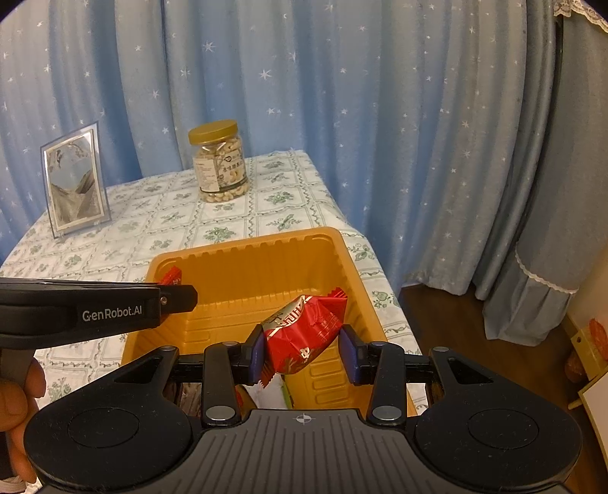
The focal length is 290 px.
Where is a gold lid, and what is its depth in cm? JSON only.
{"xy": [213, 132], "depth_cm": 43.7}
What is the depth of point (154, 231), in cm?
44.8
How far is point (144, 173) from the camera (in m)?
0.67
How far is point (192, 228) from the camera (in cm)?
44.4
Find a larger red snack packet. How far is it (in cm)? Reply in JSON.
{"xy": [304, 334], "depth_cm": 13.1}
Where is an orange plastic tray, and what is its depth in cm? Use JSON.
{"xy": [243, 258], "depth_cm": 30.3}
